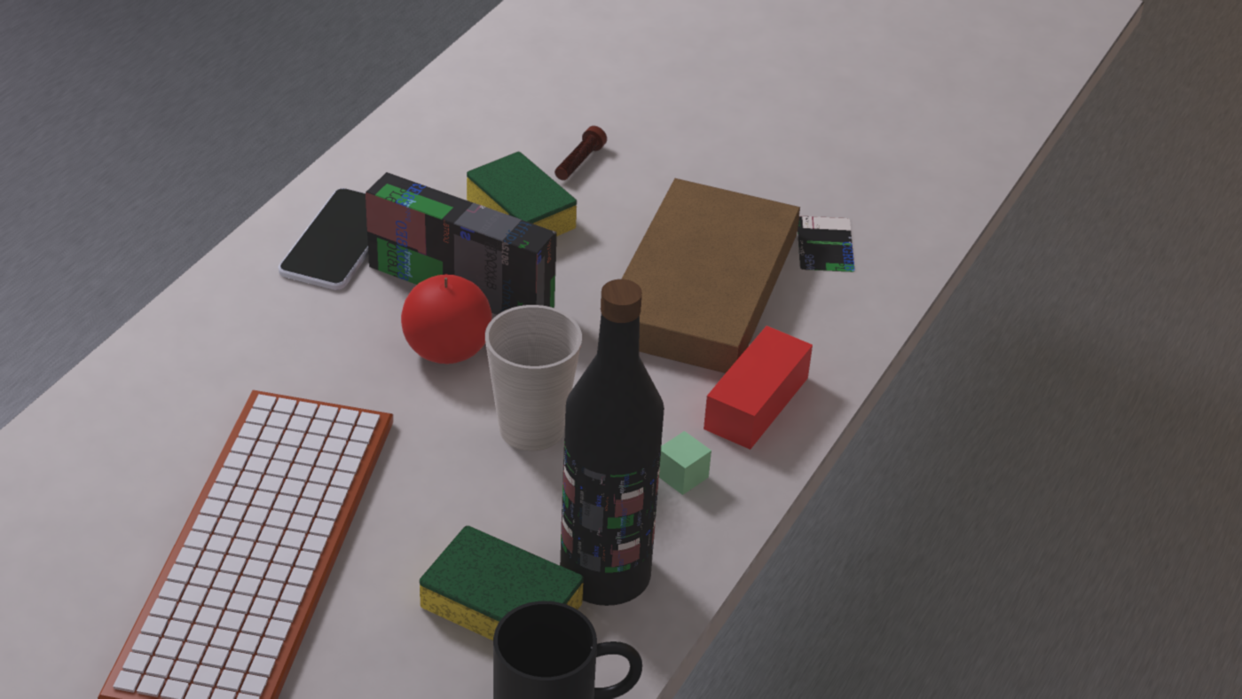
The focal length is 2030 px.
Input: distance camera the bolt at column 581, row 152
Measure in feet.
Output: 6.9 ft
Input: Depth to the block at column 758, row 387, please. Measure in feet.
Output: 5.9 ft
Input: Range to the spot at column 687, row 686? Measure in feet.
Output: 8.2 ft
